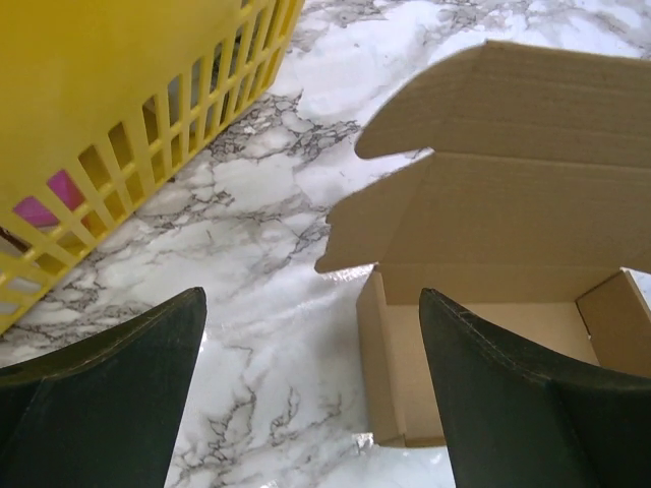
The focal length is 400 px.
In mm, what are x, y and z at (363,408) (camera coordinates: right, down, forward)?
(23, 105, 261)

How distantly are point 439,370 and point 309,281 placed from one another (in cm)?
15.8

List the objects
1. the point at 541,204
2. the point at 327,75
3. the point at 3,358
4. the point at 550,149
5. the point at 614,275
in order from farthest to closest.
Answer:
the point at 327,75 → the point at 614,275 → the point at 3,358 → the point at 541,204 → the point at 550,149

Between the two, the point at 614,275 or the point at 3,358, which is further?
the point at 614,275

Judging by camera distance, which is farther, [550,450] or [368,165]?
[368,165]

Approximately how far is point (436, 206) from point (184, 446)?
0.195 m

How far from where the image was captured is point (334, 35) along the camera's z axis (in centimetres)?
34.1

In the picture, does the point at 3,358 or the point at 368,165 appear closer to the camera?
the point at 3,358

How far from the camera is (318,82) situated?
32.4 centimetres

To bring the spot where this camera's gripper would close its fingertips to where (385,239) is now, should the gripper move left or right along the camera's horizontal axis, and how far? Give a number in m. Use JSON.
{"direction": "right", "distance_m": 0.036}

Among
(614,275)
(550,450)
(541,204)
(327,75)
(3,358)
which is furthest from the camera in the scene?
(327,75)

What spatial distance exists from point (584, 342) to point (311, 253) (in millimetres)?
214

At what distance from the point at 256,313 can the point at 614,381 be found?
0.716 ft

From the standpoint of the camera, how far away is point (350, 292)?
0.920 feet

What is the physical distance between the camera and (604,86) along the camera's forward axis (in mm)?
135

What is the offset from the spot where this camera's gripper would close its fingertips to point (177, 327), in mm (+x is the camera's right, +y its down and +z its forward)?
(-40, 6, -26)

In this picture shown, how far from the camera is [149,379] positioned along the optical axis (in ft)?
0.339

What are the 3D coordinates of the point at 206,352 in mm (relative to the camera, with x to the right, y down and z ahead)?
(-75, 64, 247)

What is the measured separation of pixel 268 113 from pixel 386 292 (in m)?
0.162

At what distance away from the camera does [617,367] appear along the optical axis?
0.279 meters

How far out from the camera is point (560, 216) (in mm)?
203

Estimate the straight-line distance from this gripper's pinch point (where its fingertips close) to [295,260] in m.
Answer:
0.129

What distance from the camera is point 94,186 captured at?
18.0 centimetres

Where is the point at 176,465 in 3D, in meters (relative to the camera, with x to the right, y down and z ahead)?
(-0.087, 0.124, 0.226)

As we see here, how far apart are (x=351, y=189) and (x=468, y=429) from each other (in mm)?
223

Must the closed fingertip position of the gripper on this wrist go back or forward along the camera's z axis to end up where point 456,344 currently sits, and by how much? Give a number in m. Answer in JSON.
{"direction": "back", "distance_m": 0.039}

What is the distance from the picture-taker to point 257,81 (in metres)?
0.265
